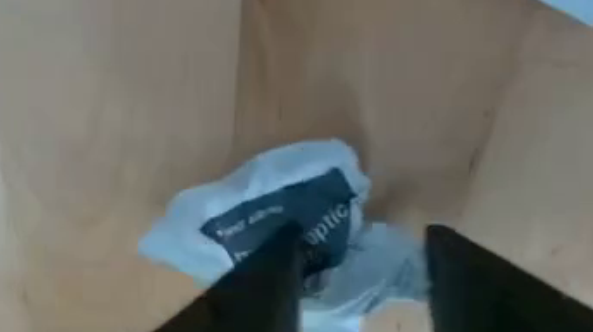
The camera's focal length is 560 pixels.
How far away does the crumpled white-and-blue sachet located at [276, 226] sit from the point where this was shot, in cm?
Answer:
10.5 cm.
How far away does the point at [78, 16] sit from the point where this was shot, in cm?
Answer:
9.2 cm.
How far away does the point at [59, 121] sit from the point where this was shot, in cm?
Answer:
10.4 cm.
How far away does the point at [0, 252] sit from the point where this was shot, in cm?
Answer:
12.6 cm.
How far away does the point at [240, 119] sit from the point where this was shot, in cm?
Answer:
10.1 cm.
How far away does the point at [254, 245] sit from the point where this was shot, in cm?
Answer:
10.4 cm.
